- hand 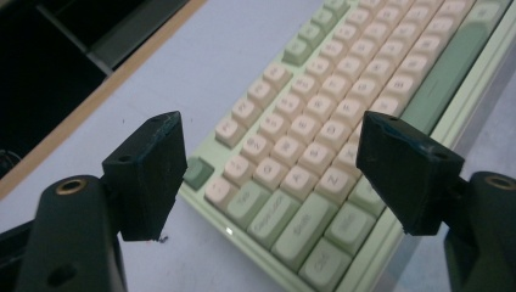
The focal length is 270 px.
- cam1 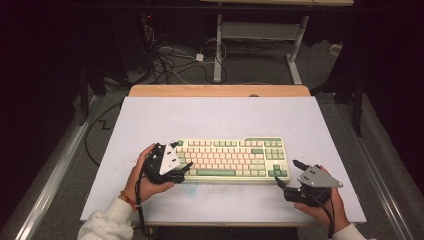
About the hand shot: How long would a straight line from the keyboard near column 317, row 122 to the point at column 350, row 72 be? 45mm
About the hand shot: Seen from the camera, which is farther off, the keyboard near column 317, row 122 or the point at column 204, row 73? The point at column 204, row 73
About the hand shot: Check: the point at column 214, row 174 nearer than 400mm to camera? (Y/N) Y
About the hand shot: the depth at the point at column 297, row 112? 181mm
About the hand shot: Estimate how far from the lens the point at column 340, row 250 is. 128mm
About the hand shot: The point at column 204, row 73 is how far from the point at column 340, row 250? 246mm
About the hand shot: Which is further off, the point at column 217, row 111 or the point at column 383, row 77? The point at column 217, row 111
